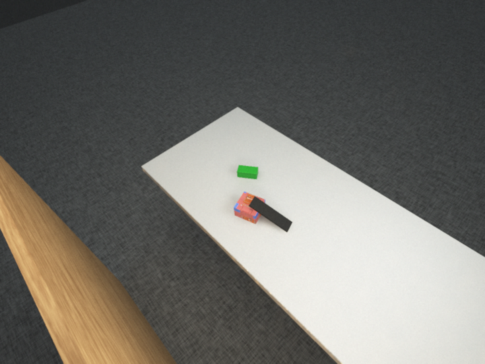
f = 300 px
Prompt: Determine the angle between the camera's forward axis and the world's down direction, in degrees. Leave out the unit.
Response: 40

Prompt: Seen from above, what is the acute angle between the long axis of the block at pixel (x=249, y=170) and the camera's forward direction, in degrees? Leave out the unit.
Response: 75

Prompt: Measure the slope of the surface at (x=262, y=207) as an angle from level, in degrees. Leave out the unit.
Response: 25

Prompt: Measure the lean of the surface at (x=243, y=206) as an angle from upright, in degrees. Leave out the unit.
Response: 89

